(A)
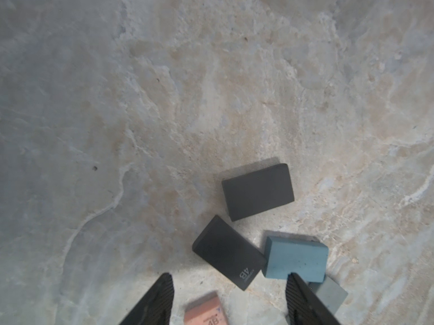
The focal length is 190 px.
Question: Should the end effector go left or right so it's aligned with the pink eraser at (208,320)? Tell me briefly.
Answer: Left, no doubt.

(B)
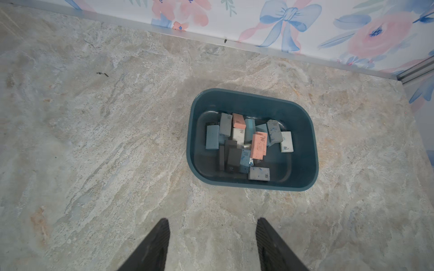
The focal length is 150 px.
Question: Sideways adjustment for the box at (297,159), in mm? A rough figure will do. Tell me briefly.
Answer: About 179 millimeters right, I think.

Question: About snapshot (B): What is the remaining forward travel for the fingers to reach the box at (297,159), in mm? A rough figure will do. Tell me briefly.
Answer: Close to 207 millimeters.

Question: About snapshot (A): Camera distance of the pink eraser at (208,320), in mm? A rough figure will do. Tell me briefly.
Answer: Maybe 123 millimeters.

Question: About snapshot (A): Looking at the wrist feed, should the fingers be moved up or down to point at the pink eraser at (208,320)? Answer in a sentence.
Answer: Head down to aim at the pink eraser at (208,320).

